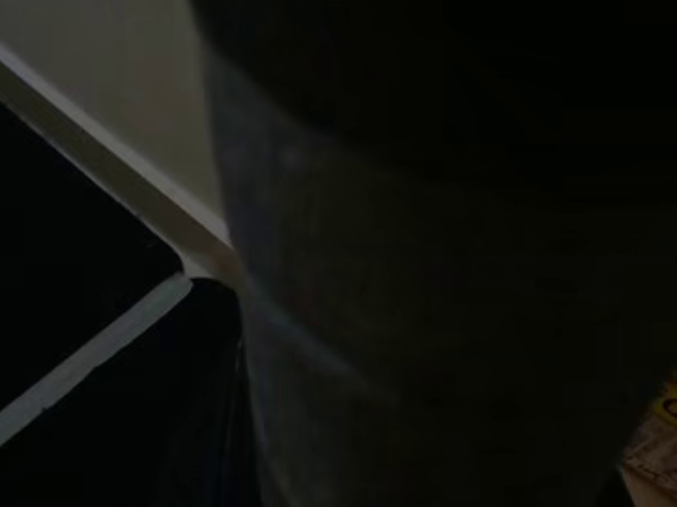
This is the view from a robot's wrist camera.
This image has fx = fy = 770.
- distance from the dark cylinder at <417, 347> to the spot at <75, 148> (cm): 89.9
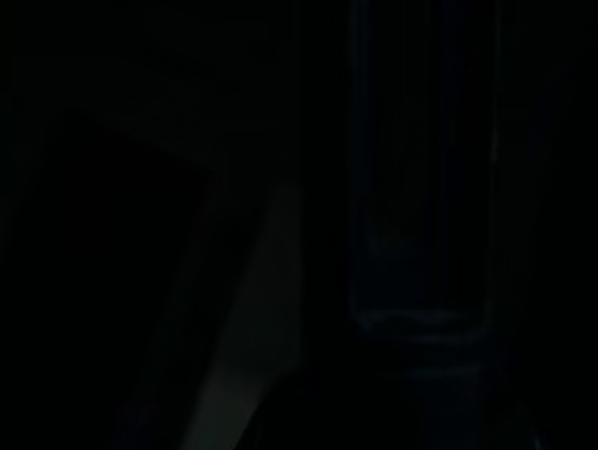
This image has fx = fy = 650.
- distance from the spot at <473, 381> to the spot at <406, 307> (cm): 1.2
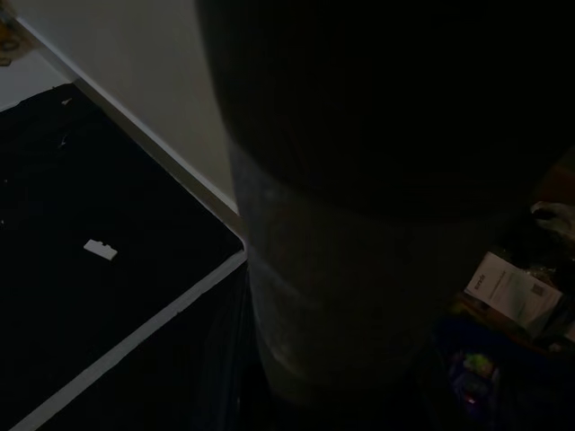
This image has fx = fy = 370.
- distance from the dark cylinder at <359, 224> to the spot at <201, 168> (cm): 83.5
